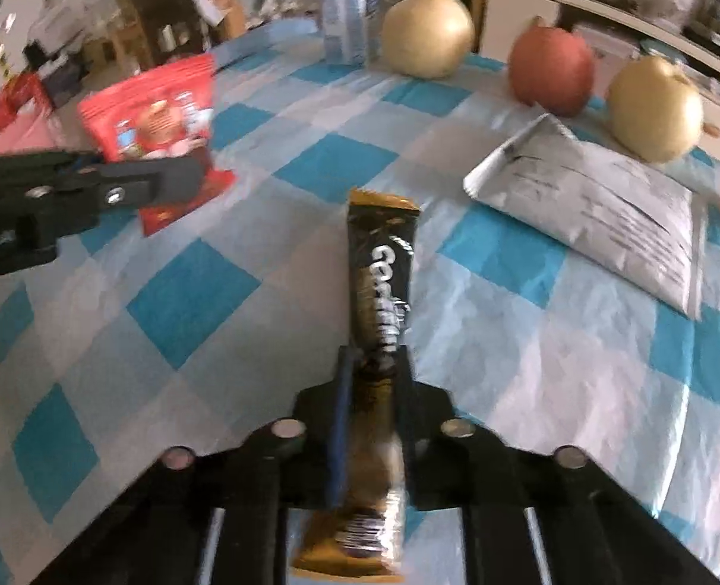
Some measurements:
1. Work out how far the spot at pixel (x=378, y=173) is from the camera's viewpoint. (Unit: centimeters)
19.9 cm
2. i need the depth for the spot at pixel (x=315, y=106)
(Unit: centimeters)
25.4 cm
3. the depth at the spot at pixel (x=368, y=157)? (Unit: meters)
0.209 m
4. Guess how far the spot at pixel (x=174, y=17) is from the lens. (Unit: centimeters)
98.4 cm
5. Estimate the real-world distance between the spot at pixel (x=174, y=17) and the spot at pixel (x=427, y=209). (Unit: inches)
59.2 in
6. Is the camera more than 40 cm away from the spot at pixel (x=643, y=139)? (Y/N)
N
